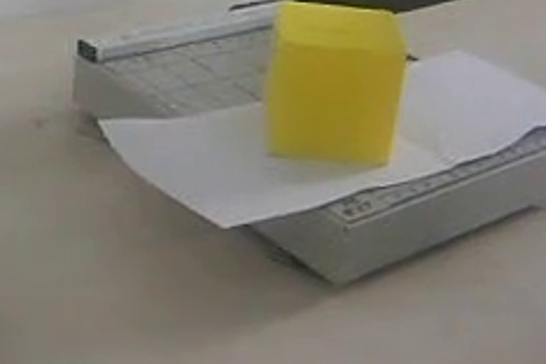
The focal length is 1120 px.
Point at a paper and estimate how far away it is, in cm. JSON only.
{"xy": [465, 110], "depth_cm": 62.4}
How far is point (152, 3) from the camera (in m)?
0.828
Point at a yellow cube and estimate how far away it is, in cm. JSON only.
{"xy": [337, 75], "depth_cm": 53.6}
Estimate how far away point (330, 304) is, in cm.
50.6
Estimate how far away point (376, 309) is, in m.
0.507
